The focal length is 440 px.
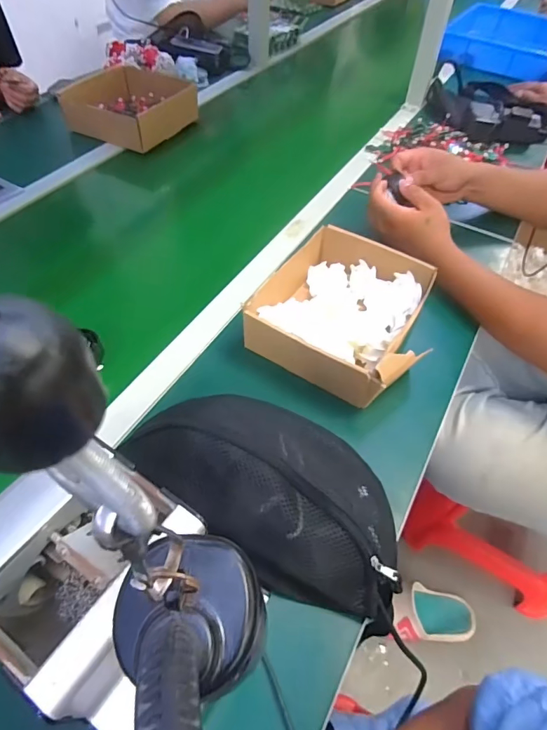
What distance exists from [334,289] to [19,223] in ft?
1.802

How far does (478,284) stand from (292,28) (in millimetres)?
1065

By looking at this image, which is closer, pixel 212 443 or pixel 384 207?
pixel 212 443

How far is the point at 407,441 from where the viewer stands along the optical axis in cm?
49.3

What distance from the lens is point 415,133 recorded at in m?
0.877

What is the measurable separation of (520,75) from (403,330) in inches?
42.53

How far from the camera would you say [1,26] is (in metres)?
0.999

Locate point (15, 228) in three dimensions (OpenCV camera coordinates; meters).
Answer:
(-0.439, -0.231, 0.740)

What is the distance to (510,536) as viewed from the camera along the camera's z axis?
113.5 centimetres

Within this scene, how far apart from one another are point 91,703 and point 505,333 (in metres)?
0.576

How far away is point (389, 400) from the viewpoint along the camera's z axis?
0.533 m

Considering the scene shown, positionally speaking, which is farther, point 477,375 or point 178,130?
point 178,130

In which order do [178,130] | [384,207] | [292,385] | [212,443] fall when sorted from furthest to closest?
[178,130] > [384,207] > [292,385] > [212,443]

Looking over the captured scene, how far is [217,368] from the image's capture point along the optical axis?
0.549 m

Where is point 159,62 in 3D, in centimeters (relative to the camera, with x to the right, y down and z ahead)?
(-27.3, -72.5, 104.5)

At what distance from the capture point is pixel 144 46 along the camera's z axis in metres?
1.057

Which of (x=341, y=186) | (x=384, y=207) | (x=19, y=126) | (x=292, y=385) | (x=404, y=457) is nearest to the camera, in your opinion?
(x=404, y=457)

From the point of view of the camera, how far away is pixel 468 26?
4.361 ft

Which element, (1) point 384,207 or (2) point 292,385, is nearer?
(2) point 292,385

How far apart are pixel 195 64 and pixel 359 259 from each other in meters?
0.804

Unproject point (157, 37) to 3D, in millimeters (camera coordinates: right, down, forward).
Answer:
(-305, -859, 1144)

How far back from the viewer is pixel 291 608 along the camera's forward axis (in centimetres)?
52.1

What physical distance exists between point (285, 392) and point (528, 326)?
1.039ft
